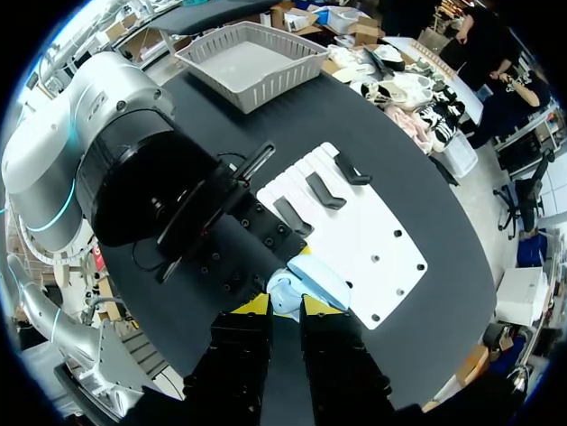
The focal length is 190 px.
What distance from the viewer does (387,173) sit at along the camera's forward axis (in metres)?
0.31

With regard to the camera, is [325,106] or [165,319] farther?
[325,106]

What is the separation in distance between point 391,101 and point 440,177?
0.45 meters

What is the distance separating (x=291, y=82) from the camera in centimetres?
34.0

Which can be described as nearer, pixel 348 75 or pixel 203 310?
pixel 203 310

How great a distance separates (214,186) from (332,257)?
21.7 cm

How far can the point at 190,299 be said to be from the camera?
273 millimetres

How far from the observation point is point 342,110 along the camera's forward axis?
0.34 meters

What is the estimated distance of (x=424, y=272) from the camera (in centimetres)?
26.6

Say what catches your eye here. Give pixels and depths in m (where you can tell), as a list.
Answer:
- basket (252,60)
- white board (378,245): 0.278 m
- open case (309,281): 0.106 m

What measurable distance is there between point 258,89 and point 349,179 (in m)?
0.23

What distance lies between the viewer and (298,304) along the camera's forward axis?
107mm

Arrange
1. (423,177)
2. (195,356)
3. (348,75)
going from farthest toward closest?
(348,75) → (423,177) → (195,356)

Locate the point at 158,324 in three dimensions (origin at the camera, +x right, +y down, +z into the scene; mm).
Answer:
(-244, 209, 260)

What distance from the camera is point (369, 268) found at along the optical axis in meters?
0.27

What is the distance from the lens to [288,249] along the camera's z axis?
0.398 ft

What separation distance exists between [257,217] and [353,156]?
266 millimetres

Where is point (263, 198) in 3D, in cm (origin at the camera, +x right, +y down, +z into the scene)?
(-3.1, -2.4, 29.8)
